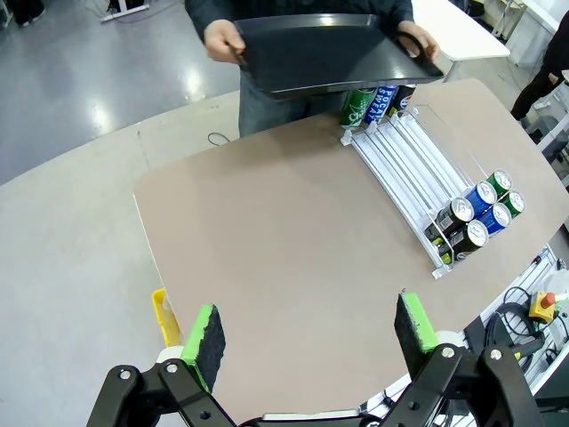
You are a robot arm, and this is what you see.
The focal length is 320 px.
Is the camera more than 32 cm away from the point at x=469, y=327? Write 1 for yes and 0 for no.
1
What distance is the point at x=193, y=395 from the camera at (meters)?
~0.087 m
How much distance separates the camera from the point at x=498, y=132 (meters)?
~0.845 m
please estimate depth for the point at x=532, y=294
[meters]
~0.770 m
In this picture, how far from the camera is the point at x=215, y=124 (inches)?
~73.2 in
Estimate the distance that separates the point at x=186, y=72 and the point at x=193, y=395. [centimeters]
~237.7 cm
